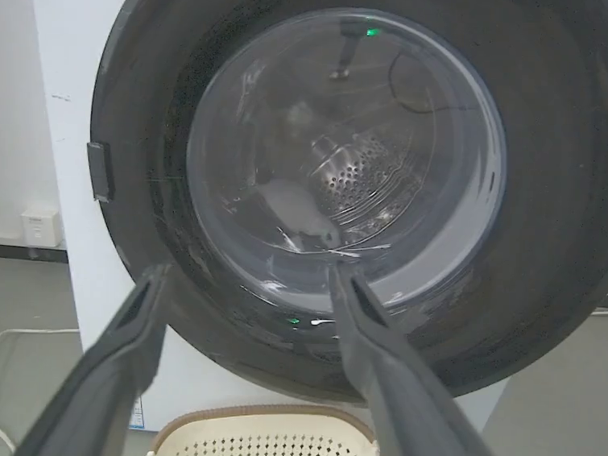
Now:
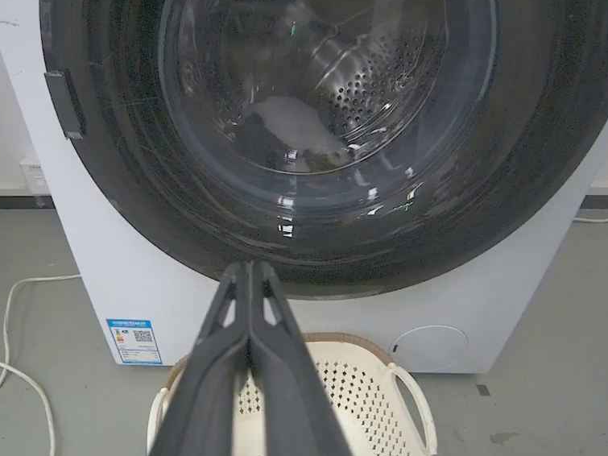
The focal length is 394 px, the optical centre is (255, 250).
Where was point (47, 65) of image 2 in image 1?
[91, 137]
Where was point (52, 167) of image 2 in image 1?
[74, 223]
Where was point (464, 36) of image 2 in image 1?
[447, 150]
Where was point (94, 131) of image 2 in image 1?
[121, 198]
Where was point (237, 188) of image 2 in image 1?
[241, 260]
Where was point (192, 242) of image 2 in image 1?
[195, 306]
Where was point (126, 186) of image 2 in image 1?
[142, 249]
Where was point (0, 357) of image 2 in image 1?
out of view
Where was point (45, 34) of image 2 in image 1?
[94, 113]
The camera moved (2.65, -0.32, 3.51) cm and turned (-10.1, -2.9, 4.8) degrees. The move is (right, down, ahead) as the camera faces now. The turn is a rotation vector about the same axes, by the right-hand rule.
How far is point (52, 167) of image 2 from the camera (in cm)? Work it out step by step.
Same point in image 1: (74, 223)
Lens distortion: small
Without the rotation = (74, 223) rotated by (10.1, 2.9, -4.8) degrees = (89, 168)
Shift in x = 89 - 52 = 37 px
Pixels from centre = 89 - 255 = -166 px
Depth = (focal length * move right - pixels from centre * move ahead) / shift = (394 * 2.65 - (-166) * 3.51) / 37 = (1044.1 - (-582.66)) / 37 = 1626.76 / 37 = 44.0 cm
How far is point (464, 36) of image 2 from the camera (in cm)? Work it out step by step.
Same point in image 1: (447, 150)
Lens distortion: too large to triangulate
Depth: about 35.5 cm
